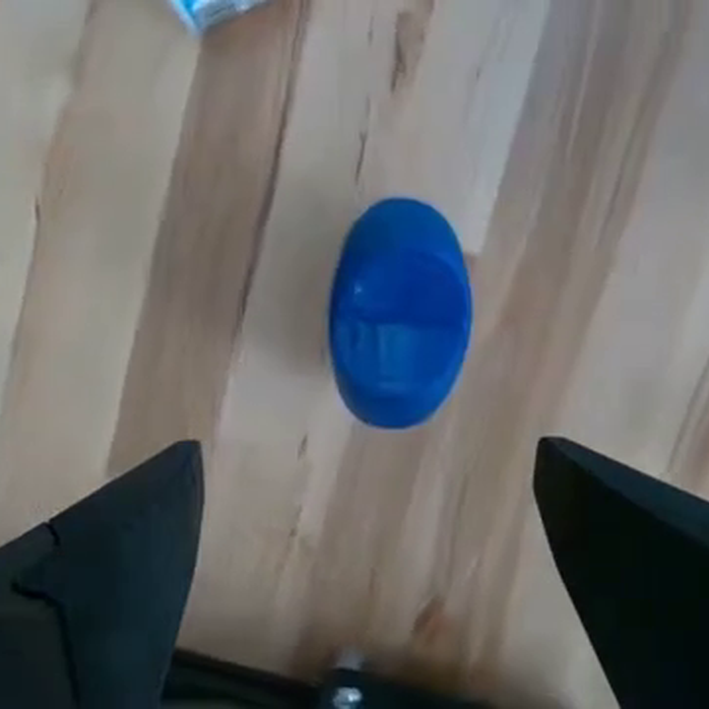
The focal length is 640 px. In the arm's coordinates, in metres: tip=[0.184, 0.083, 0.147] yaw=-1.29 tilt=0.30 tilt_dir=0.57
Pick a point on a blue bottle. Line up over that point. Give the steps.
Blue bottle: at (402, 312)
Where the gripper would land: (379, 401)
Error right in the picture: about 0.005 m
Error up in the picture: about 0.026 m
Picture right, in the arm's axes = (cos(yaw), sin(yaw)) = (cos(-1.29), sin(-1.29)) = (0.277, -0.961)
Picture up, in the arm's axes = (-sin(yaw), cos(yaw)) = (0.961, 0.277)
Move = error right * picture right + error up * picture up = 0.005 * (0.277, -0.961) + 0.026 * (0.961, 0.277) = (0.026, 0.002) m
New position = tip + move = (0.184, 0.083) + (0.026, 0.002) = (0.210, 0.085) m
Length of the move = sqrt(0.026^2 + 0.002^2) = 0.026 m
Lined up before moving (within 0.02 m)? 0.026 >= 0.02, so no
